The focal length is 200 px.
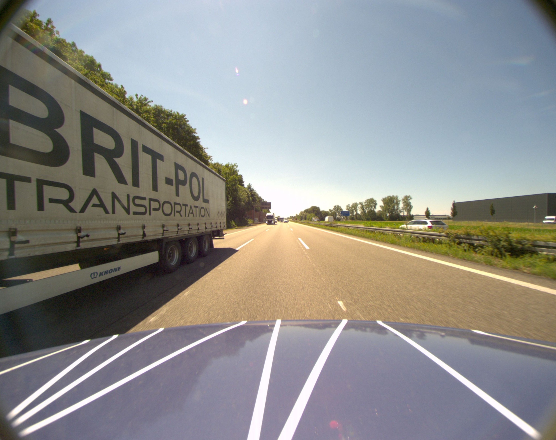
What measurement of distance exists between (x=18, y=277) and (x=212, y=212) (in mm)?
6494

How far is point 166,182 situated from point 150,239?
5.49 ft

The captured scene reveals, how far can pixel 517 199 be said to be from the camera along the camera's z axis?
67533 mm

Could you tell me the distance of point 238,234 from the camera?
2311cm

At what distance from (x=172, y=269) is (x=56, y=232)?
10.9 feet

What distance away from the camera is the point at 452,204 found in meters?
76.4

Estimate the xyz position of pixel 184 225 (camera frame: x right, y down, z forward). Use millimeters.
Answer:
(-3164, 102, 6527)

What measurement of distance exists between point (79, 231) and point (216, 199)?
6.96 meters

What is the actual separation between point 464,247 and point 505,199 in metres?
97.1

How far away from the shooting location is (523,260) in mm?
5970

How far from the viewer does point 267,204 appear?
7669cm

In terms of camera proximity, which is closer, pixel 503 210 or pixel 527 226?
pixel 527 226

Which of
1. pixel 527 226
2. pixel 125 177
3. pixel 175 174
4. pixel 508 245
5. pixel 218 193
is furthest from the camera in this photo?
pixel 527 226

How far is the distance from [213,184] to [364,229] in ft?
47.8

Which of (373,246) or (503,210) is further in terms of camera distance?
(503,210)

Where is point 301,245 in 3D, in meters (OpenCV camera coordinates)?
(1.43, 1.46, 12.35)

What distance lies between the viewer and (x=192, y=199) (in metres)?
7.09

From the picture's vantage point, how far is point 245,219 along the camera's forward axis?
236ft

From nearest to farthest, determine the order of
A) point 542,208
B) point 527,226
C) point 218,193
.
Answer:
point 218,193 → point 527,226 → point 542,208

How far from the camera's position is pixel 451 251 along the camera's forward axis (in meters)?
7.93

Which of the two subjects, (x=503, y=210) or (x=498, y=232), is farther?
(x=503, y=210)

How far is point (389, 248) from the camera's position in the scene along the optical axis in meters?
10.3

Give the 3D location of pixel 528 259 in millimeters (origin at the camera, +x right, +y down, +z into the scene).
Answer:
(8452, 1269, 6607)
